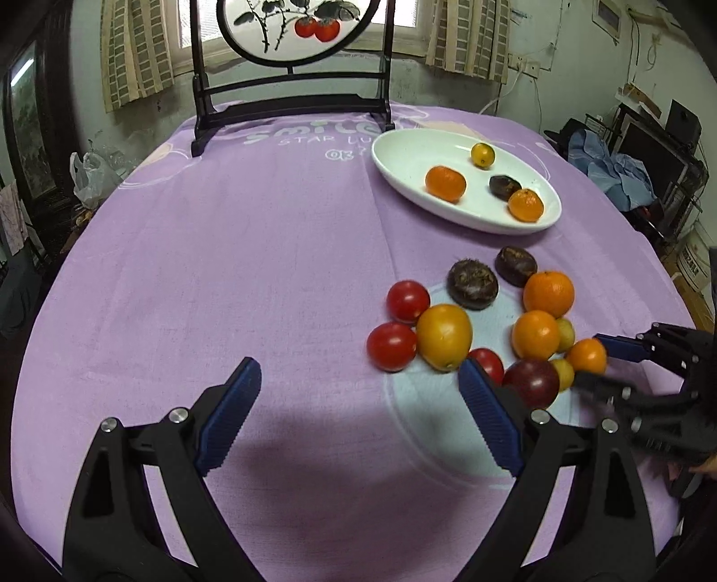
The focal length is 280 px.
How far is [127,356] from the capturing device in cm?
15.1

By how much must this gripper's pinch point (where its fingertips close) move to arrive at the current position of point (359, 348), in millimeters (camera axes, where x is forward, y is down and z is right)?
(45, 7, 1)

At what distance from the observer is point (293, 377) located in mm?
160

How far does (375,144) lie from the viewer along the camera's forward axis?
1.016 feet

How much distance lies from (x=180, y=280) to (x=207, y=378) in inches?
3.77

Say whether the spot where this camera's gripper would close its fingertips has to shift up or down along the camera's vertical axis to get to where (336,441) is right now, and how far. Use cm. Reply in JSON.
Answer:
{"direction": "down", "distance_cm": 5.3}

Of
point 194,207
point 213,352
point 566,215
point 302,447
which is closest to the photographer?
point 302,447

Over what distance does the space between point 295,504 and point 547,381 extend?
159 millimetres

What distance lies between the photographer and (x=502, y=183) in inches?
11.19

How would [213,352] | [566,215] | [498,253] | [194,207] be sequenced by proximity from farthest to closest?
[566,215], [194,207], [498,253], [213,352]

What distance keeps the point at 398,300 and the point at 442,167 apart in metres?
0.171

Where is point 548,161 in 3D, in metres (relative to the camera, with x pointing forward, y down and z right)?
(0.408, -0.242, 0.373)

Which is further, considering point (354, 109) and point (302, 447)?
point (354, 109)

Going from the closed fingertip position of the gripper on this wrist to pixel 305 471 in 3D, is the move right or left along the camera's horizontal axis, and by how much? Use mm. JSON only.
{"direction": "left", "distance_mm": 29}

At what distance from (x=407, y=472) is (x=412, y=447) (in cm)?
1.5

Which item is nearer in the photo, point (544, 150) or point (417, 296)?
point (417, 296)

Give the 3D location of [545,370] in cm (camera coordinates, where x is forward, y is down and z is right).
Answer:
(13.1, 5.1, 11.1)

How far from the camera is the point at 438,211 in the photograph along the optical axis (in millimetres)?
243

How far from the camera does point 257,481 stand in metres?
0.116

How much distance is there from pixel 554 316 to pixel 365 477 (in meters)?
0.173

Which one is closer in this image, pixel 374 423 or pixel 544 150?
pixel 374 423

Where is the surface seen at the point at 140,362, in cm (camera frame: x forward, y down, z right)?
(15.0, 5.8, -16.0)

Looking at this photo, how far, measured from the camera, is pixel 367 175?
30.8 centimetres

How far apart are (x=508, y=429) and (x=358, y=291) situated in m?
0.150

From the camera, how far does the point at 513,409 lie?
0.073 metres

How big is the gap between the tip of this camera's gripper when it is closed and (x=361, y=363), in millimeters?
41

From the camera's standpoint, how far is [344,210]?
10.41 inches
